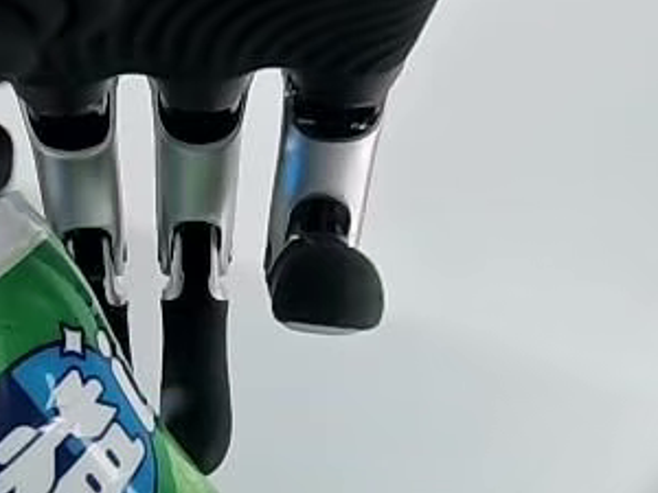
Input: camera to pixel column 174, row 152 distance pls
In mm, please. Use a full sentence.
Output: The range from the camera to pixel column 174, row 152 is 149mm.
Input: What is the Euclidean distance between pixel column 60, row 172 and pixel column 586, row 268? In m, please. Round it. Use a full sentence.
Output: Going straight from pixel column 60, row 172 to pixel column 586, row 268 covers 0.68m.
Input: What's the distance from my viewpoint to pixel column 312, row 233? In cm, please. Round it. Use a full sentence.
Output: From the viewpoint of this photo, pixel column 312, row 233 is 14cm away.
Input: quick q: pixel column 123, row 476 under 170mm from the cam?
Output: Yes.
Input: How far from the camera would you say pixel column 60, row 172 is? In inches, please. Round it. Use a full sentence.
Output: The camera sees pixel column 60, row 172 at a depth of 6in.
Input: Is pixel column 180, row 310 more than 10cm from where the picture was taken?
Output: Yes.
